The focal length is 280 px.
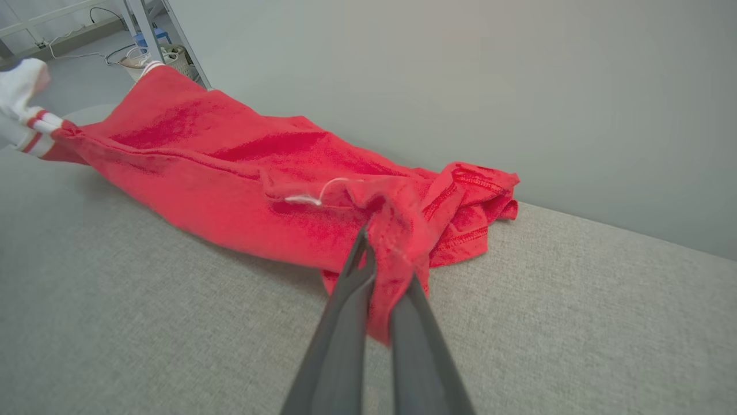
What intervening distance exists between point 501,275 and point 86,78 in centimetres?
261.6

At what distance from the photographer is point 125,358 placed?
17.4 centimetres

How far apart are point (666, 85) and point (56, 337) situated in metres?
0.56

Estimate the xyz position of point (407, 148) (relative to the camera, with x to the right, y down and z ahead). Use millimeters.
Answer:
(72, -103, 501)

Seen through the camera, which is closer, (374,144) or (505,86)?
(505,86)

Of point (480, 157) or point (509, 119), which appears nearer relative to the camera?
point (509, 119)

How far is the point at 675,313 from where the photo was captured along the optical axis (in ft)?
0.57

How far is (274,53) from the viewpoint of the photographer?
52.1 centimetres

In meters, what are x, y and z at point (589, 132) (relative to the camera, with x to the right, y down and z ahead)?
(0.263, -0.088, 0.326)

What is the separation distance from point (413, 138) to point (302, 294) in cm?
35.7

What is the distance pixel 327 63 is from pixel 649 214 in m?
0.51

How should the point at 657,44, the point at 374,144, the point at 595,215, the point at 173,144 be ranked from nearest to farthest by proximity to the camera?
the point at 173,144
the point at 657,44
the point at 595,215
the point at 374,144

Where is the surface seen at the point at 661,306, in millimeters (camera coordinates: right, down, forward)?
(196, 66, 178)

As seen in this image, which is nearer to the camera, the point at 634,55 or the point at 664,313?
the point at 664,313

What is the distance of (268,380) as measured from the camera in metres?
0.16

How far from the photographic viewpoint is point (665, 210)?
334 mm

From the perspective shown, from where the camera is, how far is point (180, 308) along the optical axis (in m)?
0.19

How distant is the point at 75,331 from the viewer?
0.618 feet

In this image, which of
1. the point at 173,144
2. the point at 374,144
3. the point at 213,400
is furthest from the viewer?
the point at 374,144

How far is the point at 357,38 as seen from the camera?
0.41m

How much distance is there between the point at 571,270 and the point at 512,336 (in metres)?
0.07

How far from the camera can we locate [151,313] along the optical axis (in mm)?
193

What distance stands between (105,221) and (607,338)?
41.1cm
